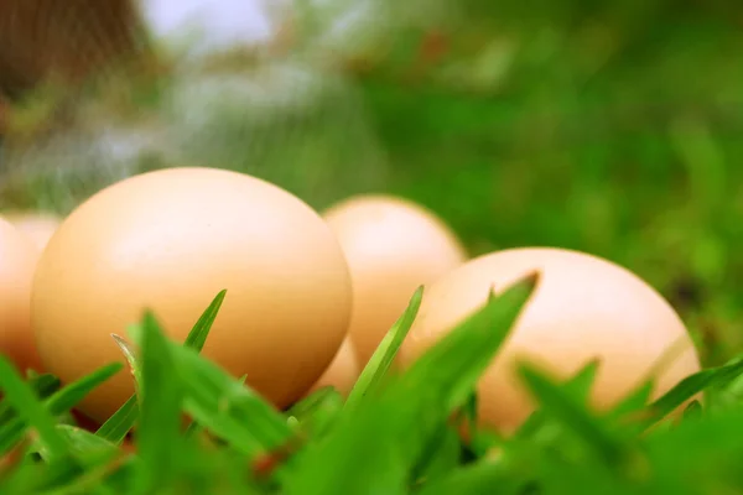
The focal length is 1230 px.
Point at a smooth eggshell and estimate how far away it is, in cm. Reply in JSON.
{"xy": [186, 274], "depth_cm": 22.1}
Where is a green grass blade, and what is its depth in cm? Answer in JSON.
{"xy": [157, 407], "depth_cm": 15.9}
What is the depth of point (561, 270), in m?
0.234
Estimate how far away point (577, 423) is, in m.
0.155
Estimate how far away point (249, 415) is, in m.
0.174
